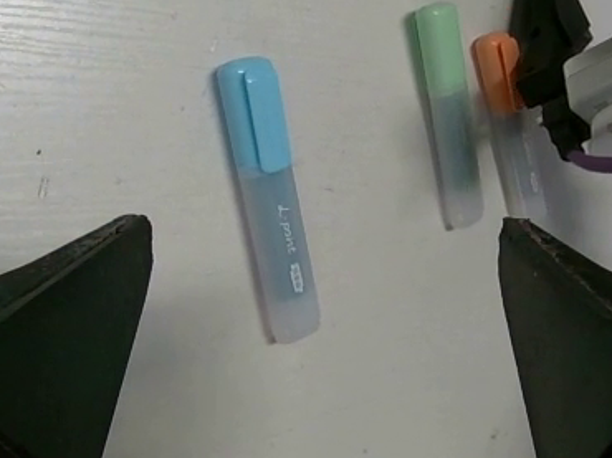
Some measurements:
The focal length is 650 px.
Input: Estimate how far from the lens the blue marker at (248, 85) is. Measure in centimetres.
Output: 24.8cm
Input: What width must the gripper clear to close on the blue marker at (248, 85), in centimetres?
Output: 2.1cm
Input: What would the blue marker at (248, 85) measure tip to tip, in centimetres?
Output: 11.8cm
